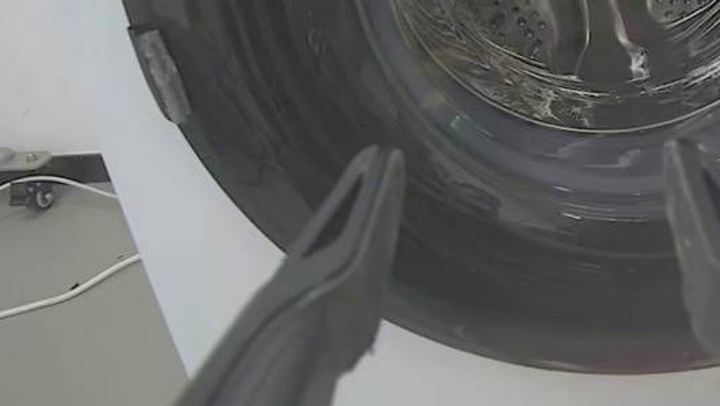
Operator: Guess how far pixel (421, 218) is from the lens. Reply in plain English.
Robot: The distance from the camera to pixel (421, 218) is 38.5 cm.
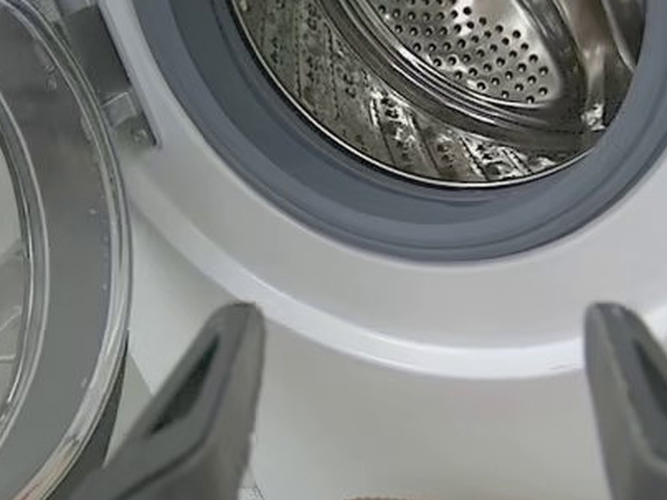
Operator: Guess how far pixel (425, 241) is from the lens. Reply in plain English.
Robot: The distance from the camera to pixel (425, 241) is 52.4 cm.
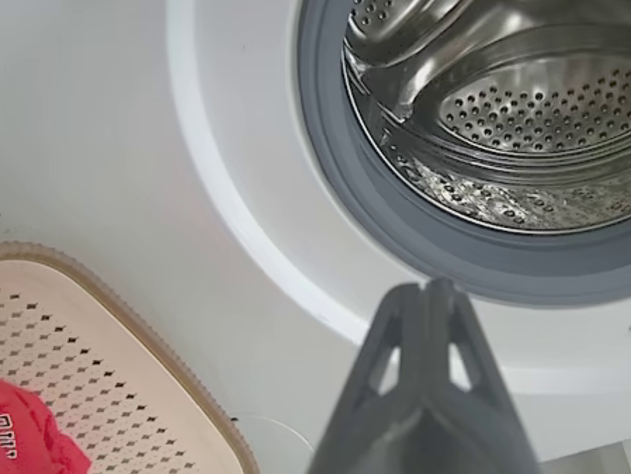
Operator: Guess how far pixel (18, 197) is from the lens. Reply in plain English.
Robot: The distance from the camera to pixel (18, 197) is 57.2 cm.
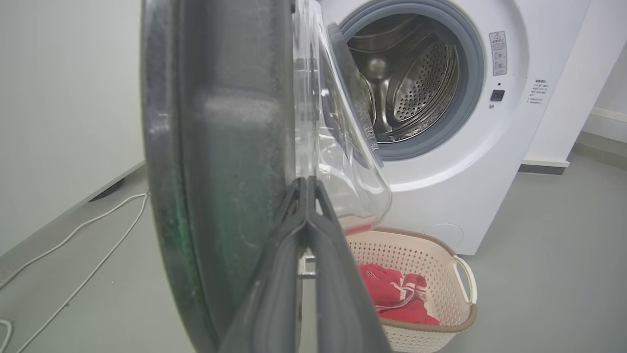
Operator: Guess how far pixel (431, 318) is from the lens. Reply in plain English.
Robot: The distance from the camera to pixel (431, 318) is 52.5 cm.
